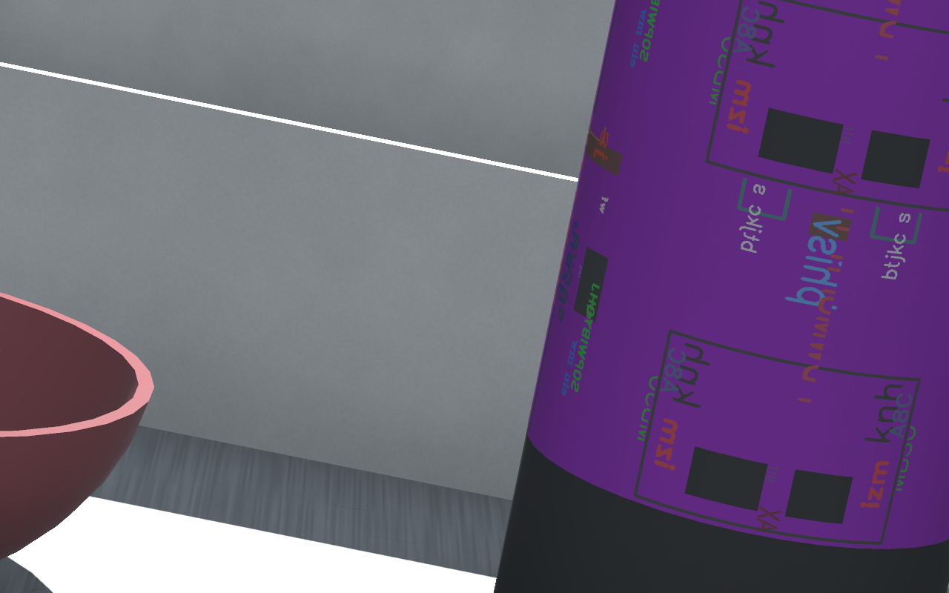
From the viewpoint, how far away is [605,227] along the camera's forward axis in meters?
0.620

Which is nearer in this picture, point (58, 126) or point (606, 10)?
point (58, 126)

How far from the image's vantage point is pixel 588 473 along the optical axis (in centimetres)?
62.2

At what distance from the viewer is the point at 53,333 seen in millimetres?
657

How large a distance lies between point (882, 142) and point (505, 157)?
21.36 inches

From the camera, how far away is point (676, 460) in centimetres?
61.0

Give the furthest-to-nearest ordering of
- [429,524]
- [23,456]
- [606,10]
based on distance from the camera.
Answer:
[606,10]
[429,524]
[23,456]

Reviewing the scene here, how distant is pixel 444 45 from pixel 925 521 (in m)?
0.527

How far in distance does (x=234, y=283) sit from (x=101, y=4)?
0.406 metres

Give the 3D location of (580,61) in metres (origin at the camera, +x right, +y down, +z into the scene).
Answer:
(0.036, -0.080, 1.124)

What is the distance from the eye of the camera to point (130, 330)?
74.3 cm

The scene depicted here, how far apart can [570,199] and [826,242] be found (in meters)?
0.142

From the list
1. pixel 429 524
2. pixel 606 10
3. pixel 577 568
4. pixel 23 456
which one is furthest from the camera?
pixel 606 10

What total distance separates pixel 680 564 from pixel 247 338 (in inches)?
6.41

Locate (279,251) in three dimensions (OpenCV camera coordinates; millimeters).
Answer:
(-44, -10, 738)

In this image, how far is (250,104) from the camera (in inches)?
44.56

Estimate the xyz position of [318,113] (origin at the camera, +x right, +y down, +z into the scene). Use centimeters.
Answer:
(-5.4, -6.3, 113.1)

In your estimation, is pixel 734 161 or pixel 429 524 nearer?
pixel 734 161

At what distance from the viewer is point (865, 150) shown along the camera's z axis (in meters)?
0.593

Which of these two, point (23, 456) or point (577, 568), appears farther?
point (577, 568)

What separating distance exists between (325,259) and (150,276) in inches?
1.56

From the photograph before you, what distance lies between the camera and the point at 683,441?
0.609 metres

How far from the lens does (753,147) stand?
23.49 inches
